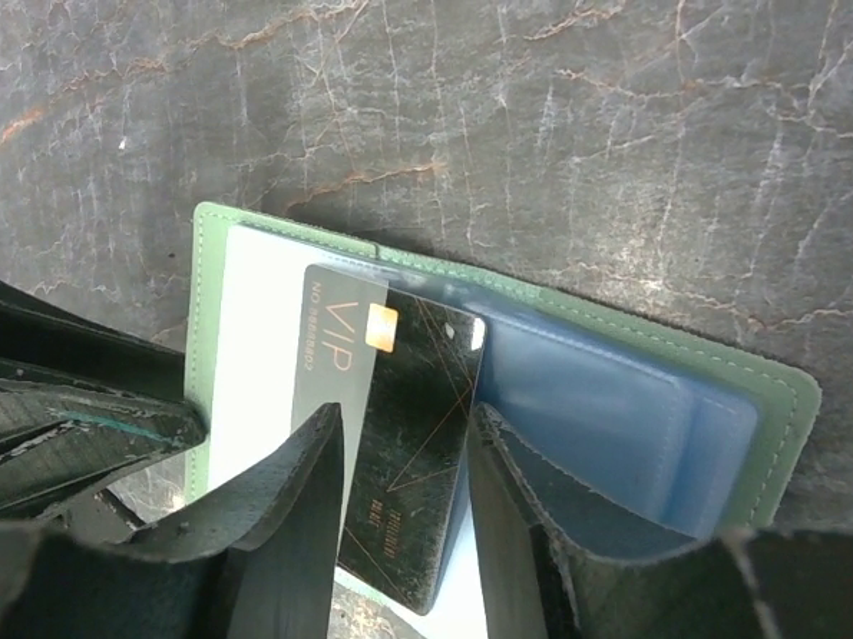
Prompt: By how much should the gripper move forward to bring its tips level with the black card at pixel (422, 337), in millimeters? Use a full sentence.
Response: For the fingertips to be even with the black card at pixel (422, 337), the arm must advance 14 millimetres.

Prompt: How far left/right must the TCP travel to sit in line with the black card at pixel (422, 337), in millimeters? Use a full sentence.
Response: Centering the tool tip on the black card at pixel (422, 337) calls for a sideways translation of 4 millimetres to the right.

